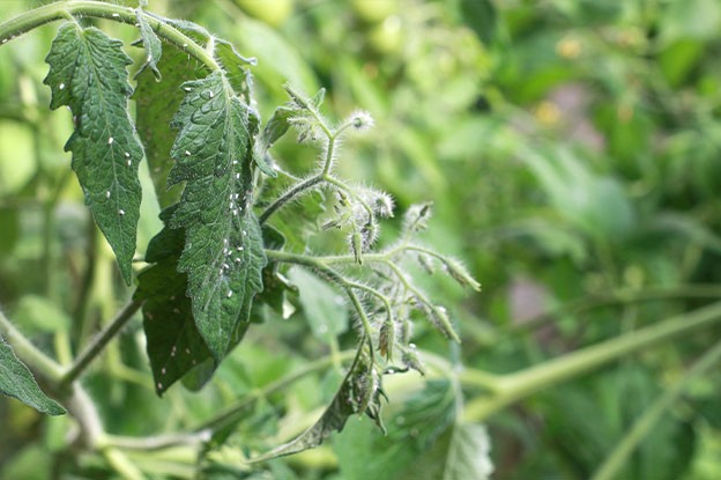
sensor-to-small green leaflet near (216, 208) distance: 0.34 m.
3D distance between pixel (350, 405) and the small green leaflet near (216, 208): 0.08 m.
pixel (350, 405) range from camera: 0.39 m.
distance from camera to pixel (162, 34): 0.35 m.
Euclidean pixel (243, 68)–pixel (228, 125): 0.04 m.
pixel (243, 68) observed depth: 0.38 m.
